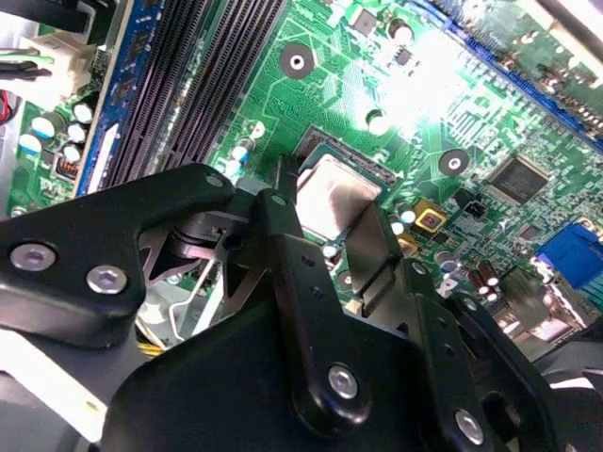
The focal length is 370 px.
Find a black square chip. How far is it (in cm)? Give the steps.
Position in the image: (517, 180)
Edge pixels: (504, 194), (532, 166)
Size in the image = √((532 - 504)² + (194 - 166)²) = 40 px
Real size ≈ 1.6 cm
Depth = focal length × real size / size in the image = 370 × 1.6 / 40 = 14.8 cm
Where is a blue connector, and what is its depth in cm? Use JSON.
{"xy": [570, 255], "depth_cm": 16.4}
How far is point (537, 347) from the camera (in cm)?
15.9
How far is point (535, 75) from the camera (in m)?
0.099
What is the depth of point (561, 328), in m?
0.158
